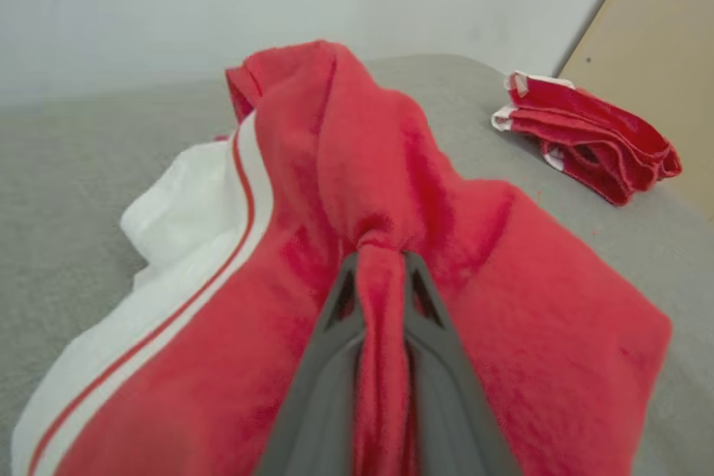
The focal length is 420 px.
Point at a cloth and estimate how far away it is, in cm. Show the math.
Location: (603, 146)
Edge pixels: (506, 86), (657, 180)
Apparent size = √((657 - 506)² + (180 - 86)²) = 178 px
Actual size ≈ 15.4 cm
Distance from the camera = focal length × actual size / apparent size = 420 × 15.4 / 178 = 36.3 cm
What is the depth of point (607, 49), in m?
1.101
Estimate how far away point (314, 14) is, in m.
0.589
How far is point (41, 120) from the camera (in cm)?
26.9
